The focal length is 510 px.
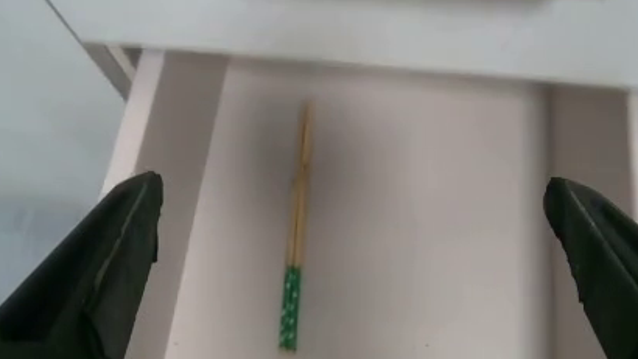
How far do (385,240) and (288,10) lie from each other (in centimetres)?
23.2

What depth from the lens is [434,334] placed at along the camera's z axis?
40.8 centimetres

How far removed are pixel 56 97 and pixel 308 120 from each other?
0.20 metres

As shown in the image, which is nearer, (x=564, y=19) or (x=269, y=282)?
(x=564, y=19)

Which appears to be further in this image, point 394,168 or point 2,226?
point 2,226

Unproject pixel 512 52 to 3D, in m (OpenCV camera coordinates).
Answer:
(0.104, -0.068, 0.276)

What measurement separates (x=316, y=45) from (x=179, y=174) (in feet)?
0.55

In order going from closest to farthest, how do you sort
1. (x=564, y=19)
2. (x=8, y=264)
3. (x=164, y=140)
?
(x=564, y=19) < (x=164, y=140) < (x=8, y=264)

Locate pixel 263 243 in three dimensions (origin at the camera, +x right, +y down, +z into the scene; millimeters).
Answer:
(-48, 56, 440)

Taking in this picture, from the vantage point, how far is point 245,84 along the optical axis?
0.48m

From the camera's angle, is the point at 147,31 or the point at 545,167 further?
the point at 545,167

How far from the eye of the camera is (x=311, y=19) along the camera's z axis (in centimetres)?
26.8

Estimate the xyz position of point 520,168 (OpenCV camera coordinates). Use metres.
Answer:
(0.174, -0.009, 0.440)

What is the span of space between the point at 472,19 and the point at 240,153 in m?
0.26

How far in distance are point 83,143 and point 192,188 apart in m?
0.11

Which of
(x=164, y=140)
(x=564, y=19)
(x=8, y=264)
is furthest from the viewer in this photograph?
(x=8, y=264)

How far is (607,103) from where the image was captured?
0.35 meters

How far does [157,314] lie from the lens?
397mm

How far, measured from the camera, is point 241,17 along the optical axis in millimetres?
272

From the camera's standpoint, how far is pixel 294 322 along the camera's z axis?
0.42m

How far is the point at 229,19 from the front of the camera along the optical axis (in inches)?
10.81

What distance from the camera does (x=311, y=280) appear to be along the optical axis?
429mm

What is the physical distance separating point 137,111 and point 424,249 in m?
0.25
